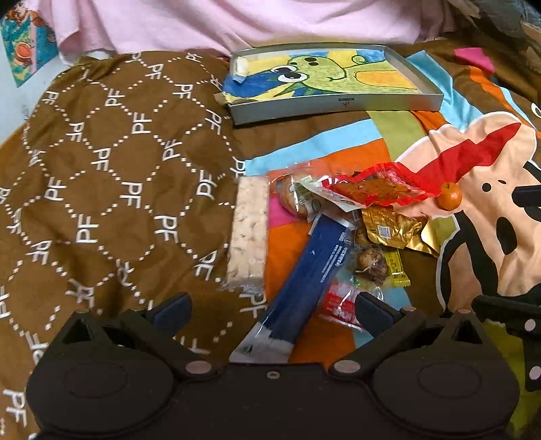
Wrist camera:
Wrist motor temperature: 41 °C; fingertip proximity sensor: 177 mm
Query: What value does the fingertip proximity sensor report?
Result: 177 mm
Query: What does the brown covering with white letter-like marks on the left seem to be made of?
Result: It seems to be made of soft fabric, like a blanket or bedsheet.
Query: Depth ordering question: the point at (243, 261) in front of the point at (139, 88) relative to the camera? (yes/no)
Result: yes
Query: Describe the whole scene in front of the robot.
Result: A pile of wrapped snack-like items, including a long dark blue bar and shiny red and gold packets, lies on a colourful patterned cloth. Behind them is a grey-rimmed rectangular tray with a cartoon picture inside, and pink fabric is visible at the top. Black gripper parts show along the bottom and right edges.
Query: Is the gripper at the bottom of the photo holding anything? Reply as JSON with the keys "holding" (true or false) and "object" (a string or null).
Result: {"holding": false, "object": null}
